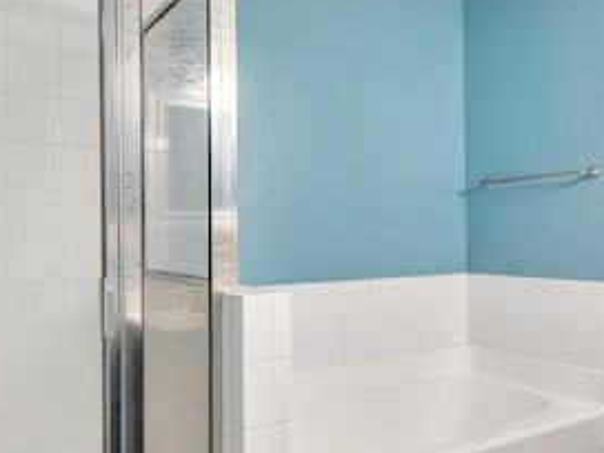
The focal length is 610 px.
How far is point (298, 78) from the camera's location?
2522mm

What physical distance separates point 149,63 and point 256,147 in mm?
980

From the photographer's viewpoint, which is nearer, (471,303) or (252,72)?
(252,72)

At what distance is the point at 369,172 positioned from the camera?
8.83ft

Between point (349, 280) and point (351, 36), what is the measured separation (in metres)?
1.05

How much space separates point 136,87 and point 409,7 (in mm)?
1735

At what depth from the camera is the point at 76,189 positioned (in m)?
1.67

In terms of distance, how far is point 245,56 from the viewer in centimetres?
241

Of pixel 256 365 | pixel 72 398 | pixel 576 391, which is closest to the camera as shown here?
pixel 256 365

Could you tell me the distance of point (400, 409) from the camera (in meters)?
2.60

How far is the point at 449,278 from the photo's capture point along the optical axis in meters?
2.87

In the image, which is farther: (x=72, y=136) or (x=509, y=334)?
(x=509, y=334)

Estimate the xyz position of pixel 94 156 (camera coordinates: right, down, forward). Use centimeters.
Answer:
(-46, -16, 151)

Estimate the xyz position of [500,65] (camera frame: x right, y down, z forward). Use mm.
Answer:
(925, -742, 2730)

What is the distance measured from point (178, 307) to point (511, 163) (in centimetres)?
178

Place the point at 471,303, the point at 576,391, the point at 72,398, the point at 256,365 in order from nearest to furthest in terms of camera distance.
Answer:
the point at 256,365, the point at 72,398, the point at 576,391, the point at 471,303

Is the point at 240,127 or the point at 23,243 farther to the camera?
the point at 240,127

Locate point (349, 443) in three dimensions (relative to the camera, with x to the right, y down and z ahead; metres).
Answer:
(0.21, 0.87, 2.46)

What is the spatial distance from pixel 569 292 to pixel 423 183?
0.84 metres

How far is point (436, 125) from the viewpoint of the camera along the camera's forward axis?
9.40 feet

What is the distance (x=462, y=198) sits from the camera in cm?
294

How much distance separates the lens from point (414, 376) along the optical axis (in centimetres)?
272

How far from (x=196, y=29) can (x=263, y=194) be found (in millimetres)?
1009
